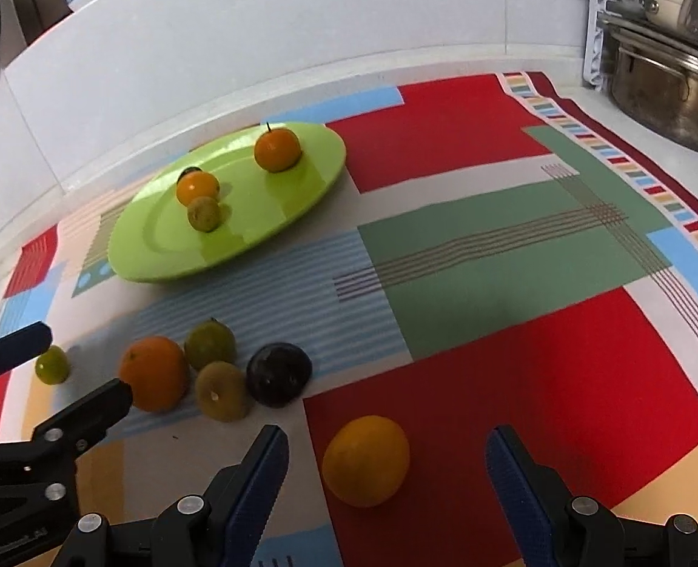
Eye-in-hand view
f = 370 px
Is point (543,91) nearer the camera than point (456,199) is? nope
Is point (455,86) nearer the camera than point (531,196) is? nope
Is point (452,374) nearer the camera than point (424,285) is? yep
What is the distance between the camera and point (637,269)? 17.7 centimeters
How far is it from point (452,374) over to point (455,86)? 35.1 centimeters
